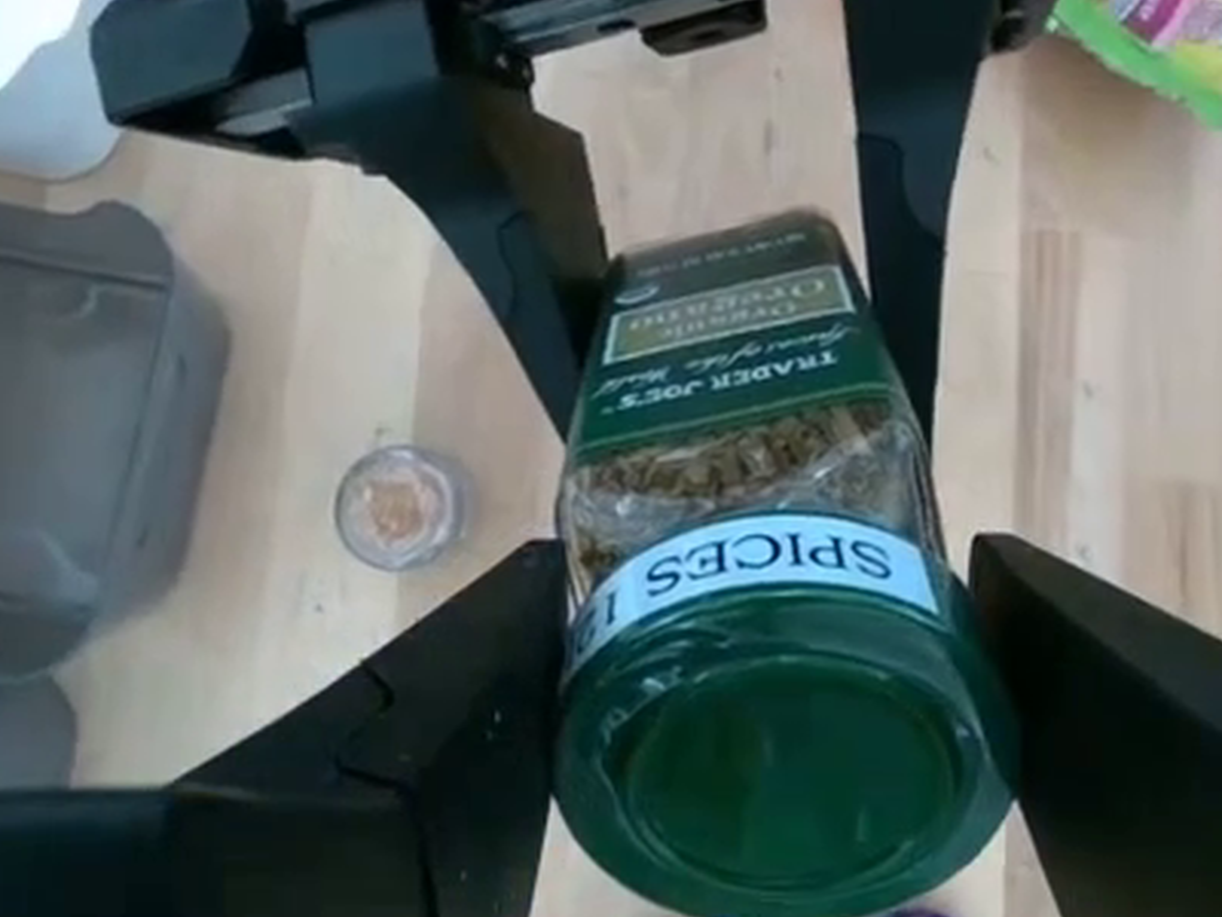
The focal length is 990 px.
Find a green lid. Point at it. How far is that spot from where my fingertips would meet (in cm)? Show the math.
Where the fingertips would meet: at (762, 571), depth ~ 11.0 cm
Green lid: at (789, 725), depth ~ 8.4 cm
Forward = object depth - fingertip depth = 8.4 - 11.0 = -2.6 cm
Right of the fingertips ~ 0.0 cm
Down from the fingertips ~ 0.9 cm
Total distance = sqrt(forward**2 + right**2 + down**2) = sqrt((-2.6)**2 + 0.0**2 + 0.9**2) = 2.8 cm
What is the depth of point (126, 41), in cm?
15.1
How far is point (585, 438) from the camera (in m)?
0.121
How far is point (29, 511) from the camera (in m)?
0.346
